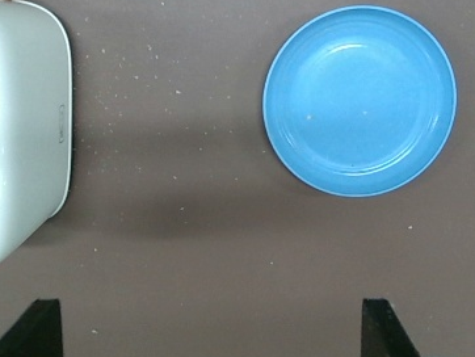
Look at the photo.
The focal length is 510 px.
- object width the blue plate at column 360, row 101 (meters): 0.199
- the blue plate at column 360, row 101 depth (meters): 0.537
